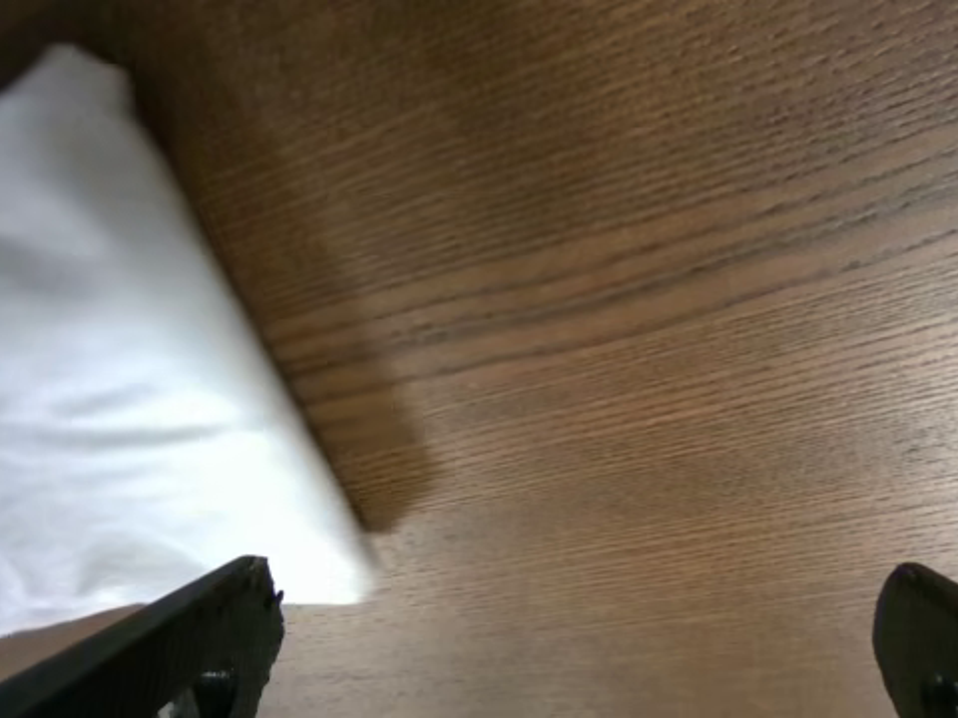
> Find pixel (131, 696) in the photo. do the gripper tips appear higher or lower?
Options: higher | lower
higher
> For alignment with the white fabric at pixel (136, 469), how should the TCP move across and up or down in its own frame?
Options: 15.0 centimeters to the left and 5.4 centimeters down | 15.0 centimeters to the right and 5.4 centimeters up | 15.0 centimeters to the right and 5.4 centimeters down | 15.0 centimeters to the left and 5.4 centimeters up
15.0 centimeters to the left and 5.4 centimeters down
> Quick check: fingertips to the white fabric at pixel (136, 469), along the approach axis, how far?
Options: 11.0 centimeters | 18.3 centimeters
11.0 centimeters
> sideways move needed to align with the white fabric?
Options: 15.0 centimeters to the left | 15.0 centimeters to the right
15.0 centimeters to the left
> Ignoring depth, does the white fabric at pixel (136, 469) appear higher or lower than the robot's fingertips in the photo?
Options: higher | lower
higher
